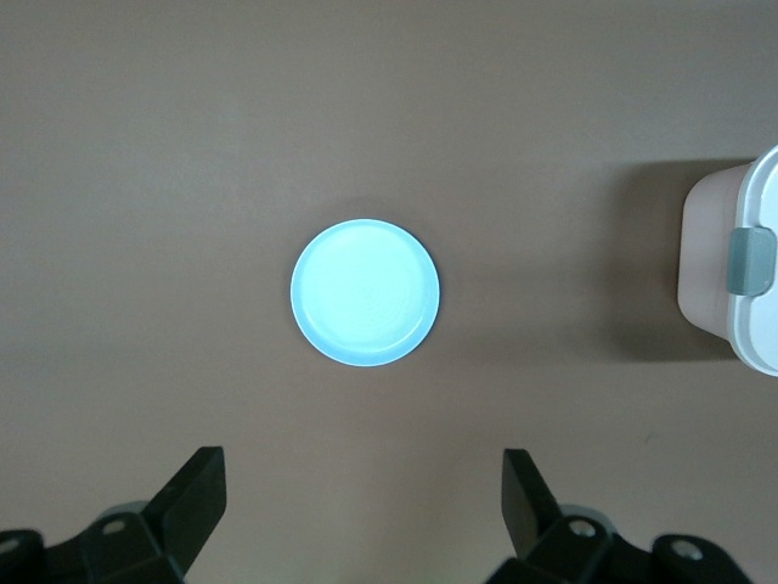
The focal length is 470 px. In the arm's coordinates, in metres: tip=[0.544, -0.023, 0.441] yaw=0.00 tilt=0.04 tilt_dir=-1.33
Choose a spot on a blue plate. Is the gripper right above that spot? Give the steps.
Blue plate: pixel (365, 292)
Going straight down, the gripper lands at: (382, 303)
Offset right in the image ≈ -0.022 m
Offset up in the image ≈ 0.014 m
Image right, in the arm's axes = (cos(yaw), sin(yaw)) = (cos(0.00), sin(0.00)) = (1.000, 0.000)
Image up, in the arm's axes = (-sin(yaw), cos(yaw)) = (0.000, 1.000)
Move = offset right · image right + offset up · image up = -0.022 · (1.000, 0.000) + 0.014 · (0.000, 1.000) = (-0.022, 0.014) m
Target = tip + move = (0.544, -0.023) + (-0.022, 0.014) = (0.522, -0.009) m
Distance to move = √((-0.022)² + 0.014²) = 0.026 m
Lined up (within 0.02 m)? 0.026 ≥ 0.02, so no
